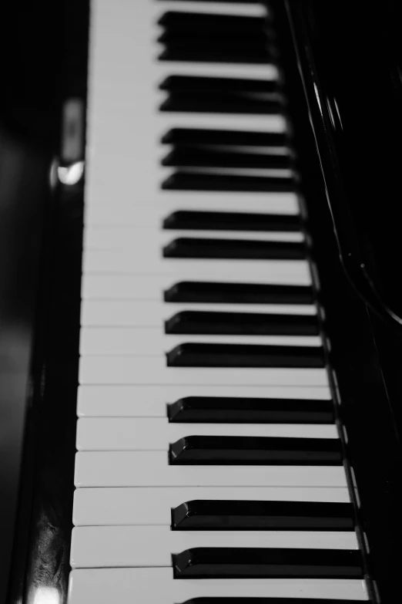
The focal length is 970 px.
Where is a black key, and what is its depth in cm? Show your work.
Position in the image: (267, 563)
Edges: (173, 563), (361, 563)
Apparent size = 361 - 173 = 188 px
Physical size ≈ 9.6 cm
Distance from the camera = focal length * physical size / apparent size = 970 * 9.6 / 188 = 49.5 cm
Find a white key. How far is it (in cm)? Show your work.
Position in the image: (179, 541)
Edges: (72, 548), (354, 537)
Apparent size = sqrt((354 - 72)^2 + (548 - 537)^2) = 282 px
Physical size ≈ 14.5 cm
Distance from the camera = focal length * physical size / apparent size = 970 * 14.5 / 282 = 49.9 cm
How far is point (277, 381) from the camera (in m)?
0.555
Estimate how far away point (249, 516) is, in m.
0.505
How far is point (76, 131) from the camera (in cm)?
63.4
